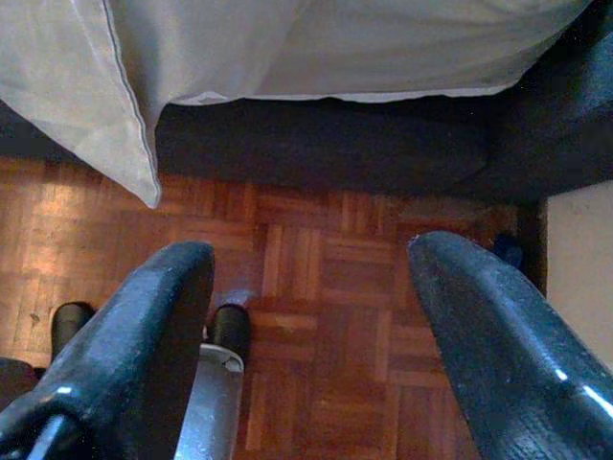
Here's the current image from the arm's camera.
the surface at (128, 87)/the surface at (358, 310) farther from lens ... the surface at (358, 310)
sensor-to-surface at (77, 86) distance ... 20.8 centimetres
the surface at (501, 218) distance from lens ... 74.3 centimetres
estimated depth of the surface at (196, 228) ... 69.4 centimetres
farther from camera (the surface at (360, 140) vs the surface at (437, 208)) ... the surface at (437, 208)
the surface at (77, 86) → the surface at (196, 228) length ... 49.8 centimetres
